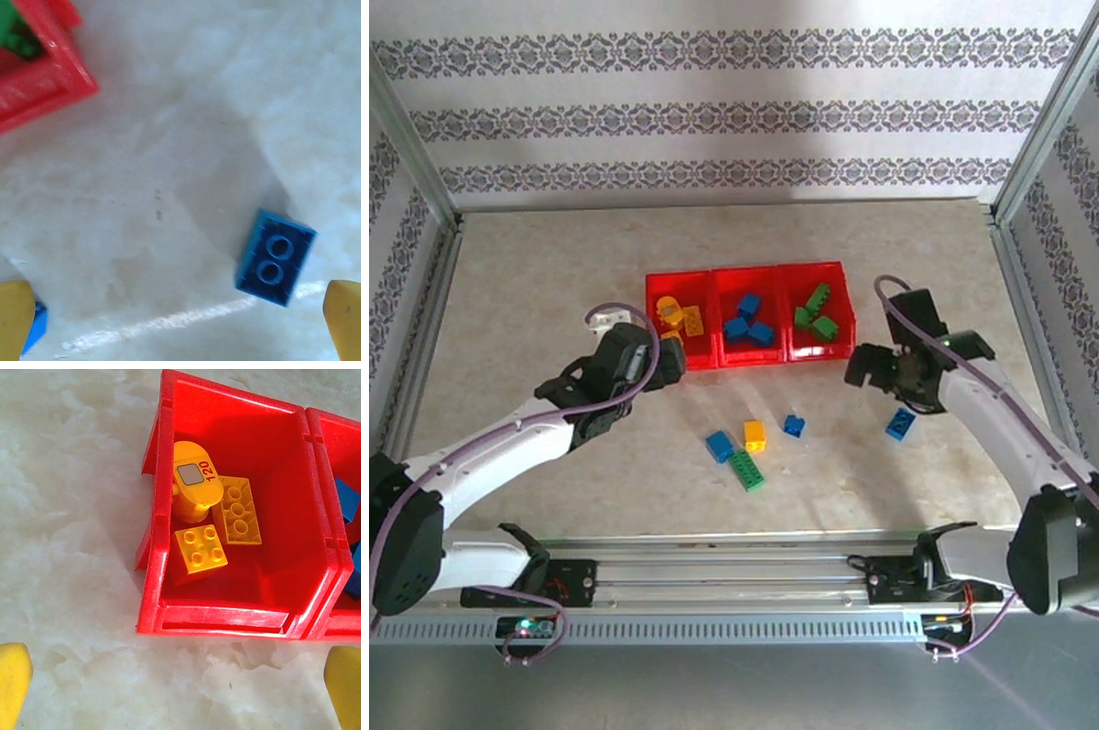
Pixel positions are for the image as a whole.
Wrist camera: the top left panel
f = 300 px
Does the surface at <232, 300> lie beyond 450 mm of the camera?
A: No B: Yes
Answer: A
Give me the range from the camera to the surface at <258, 72>.
A: 184 mm B: 86 mm C: 40 mm
Answer: A
the depth at the surface at <83, 36>?
A: 64 mm B: 112 mm C: 195 mm
Answer: C
What distance is there between the surface at <232, 300> and the surface at <266, 234>?
A: 57 mm B: 36 mm
Answer: A
What's the depth of the surface at <299, 47> in this frame?
A: 355 mm B: 180 mm
Answer: B
Estimate depth: the surface at <266, 234>.
A: 112 mm B: 47 mm C: 72 mm D: 173 mm
Answer: D
From where this photo was taken, how far away is the surface at <204, 253>?
A: 197 mm B: 415 mm
Answer: A
